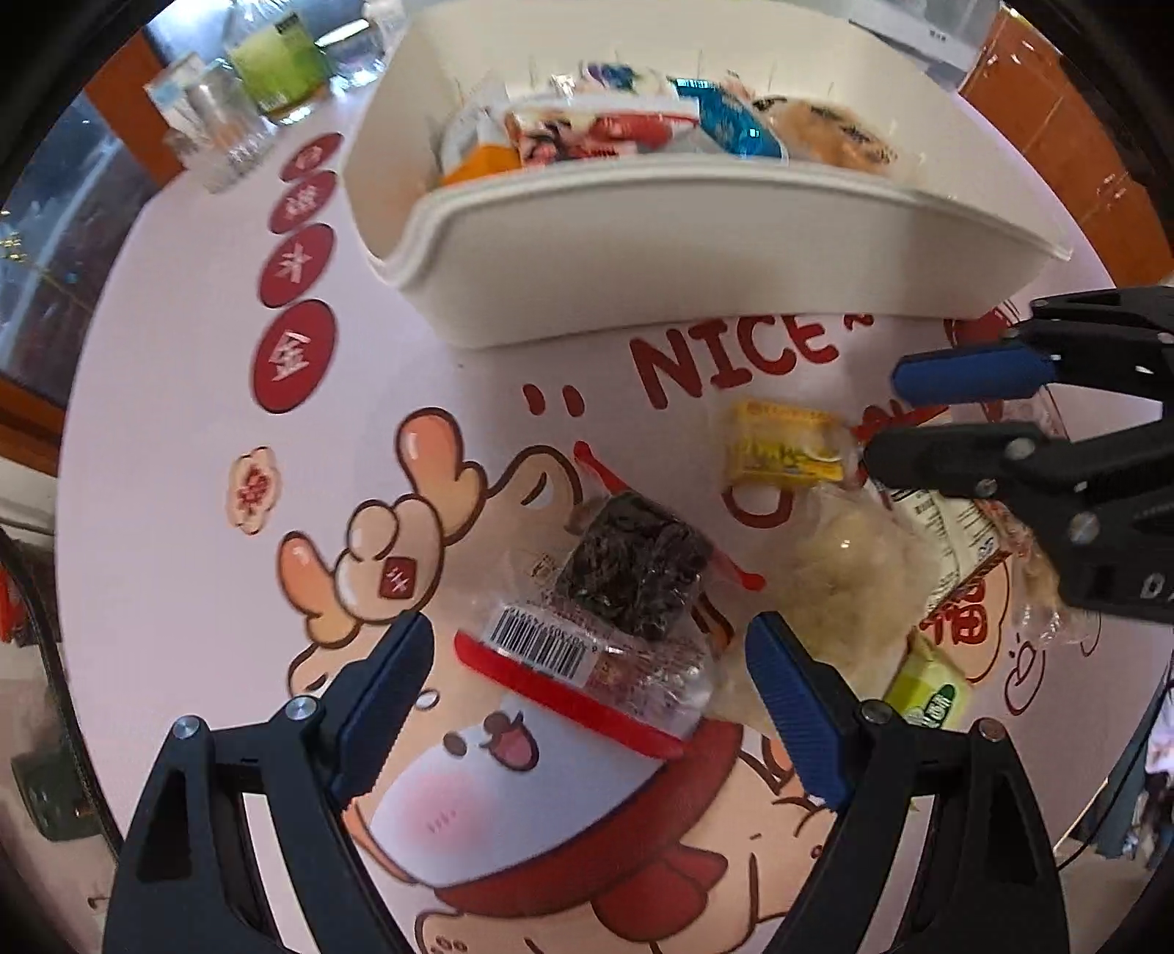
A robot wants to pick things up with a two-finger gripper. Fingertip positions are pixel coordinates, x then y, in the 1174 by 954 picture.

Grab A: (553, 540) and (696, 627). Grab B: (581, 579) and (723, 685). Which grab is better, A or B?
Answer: A

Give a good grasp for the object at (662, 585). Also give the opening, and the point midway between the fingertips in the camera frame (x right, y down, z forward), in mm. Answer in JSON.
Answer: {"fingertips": [[556, 521], [711, 616]], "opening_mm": 61, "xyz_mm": [17, 24, 148]}

